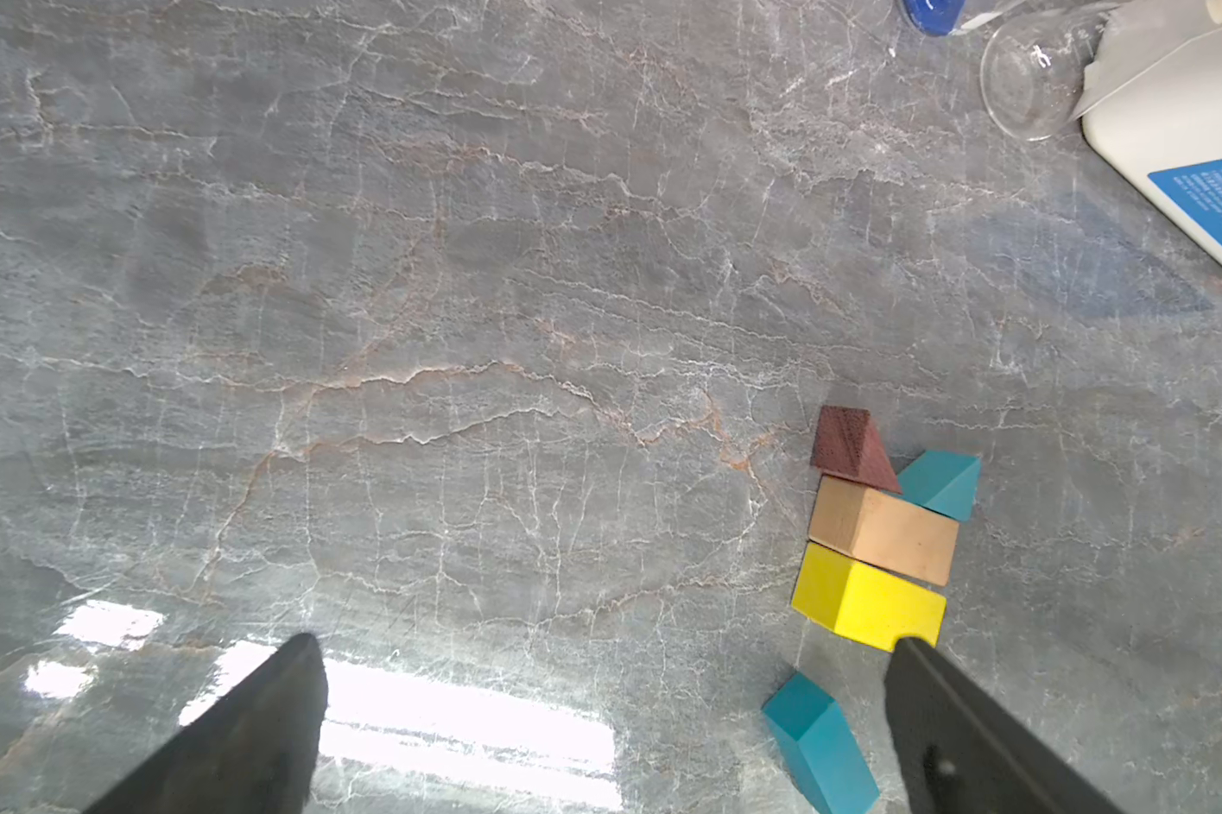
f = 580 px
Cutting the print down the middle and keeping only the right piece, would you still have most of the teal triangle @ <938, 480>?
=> Yes
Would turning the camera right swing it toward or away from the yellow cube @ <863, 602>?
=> Toward
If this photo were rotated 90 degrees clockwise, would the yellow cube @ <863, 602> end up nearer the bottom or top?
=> Bottom
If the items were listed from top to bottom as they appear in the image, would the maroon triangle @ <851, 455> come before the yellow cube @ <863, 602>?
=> Yes
